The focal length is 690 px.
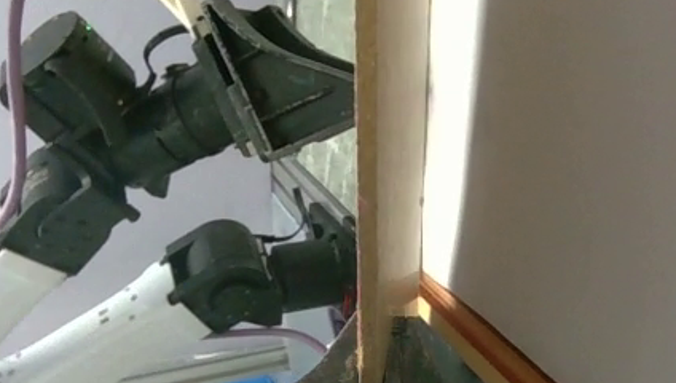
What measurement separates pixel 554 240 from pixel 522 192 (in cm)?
3.4

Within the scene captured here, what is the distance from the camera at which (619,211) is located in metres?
0.28

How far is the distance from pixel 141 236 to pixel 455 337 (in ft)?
1.85

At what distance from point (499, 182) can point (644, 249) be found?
0.11m

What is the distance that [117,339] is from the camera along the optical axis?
572mm

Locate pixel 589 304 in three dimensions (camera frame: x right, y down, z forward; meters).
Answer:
(0.115, 0.052, 0.305)

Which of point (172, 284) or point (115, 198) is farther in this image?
point (172, 284)

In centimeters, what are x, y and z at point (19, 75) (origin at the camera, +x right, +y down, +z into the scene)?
(-19.1, -6.9, 44.5)

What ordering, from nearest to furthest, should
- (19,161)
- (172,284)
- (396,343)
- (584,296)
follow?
1. (396,343)
2. (584,296)
3. (19,161)
4. (172,284)

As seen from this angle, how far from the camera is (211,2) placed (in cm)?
46.3

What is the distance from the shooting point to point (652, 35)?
0.25m

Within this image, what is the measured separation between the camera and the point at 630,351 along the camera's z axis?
0.923 ft

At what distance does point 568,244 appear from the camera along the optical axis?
318 millimetres

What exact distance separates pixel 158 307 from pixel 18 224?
0.13 m

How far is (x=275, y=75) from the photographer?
464 mm

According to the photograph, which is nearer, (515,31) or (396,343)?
(396,343)

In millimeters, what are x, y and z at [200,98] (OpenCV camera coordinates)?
(-89, -60, 471)

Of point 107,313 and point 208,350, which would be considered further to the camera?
point 208,350

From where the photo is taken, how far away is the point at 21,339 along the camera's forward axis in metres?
0.88

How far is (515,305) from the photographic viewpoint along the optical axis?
369 millimetres

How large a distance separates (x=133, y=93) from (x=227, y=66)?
0.231 ft

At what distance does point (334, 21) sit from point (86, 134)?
9.36 inches

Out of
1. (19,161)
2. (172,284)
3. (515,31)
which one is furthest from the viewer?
(172,284)
